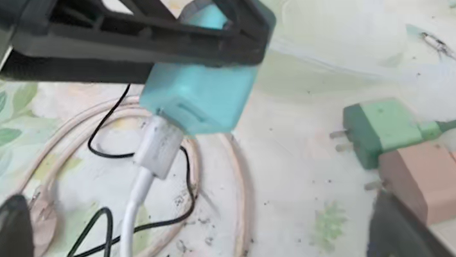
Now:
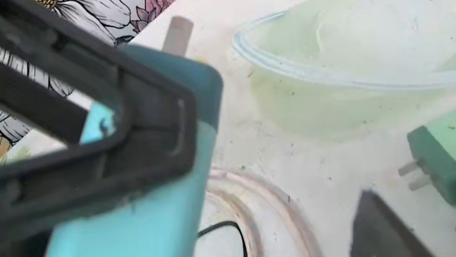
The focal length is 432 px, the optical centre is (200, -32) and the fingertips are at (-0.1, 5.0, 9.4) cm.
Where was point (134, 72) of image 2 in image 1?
[245, 1]
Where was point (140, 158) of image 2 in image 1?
[239, 47]
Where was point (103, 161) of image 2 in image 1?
[223, 42]
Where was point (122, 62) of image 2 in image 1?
out of view
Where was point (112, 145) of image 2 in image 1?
[229, 35]
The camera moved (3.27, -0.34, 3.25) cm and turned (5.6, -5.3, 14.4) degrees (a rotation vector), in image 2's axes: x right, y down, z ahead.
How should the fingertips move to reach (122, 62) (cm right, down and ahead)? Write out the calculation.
Same point in image 1: out of view, so can't triangulate
Depth by eye ≈ 8.3 cm
Right of the camera = (x - centre x) × depth / focal length = (122 - 200) × 8.3 / 432 = -1.5 cm
Down from the camera = (y - centre y) × depth / focal length = (62 - (-32)) × 8.3 / 432 = 1.8 cm
From the fingertips = (right, down, depth) - fingertips = (-1.5, 1.8, 8.3) - (-0.1, 5.0, 9.4) = (-1.4, -3.2, -1.1) cm
Would closing now pinch that exact spot? no
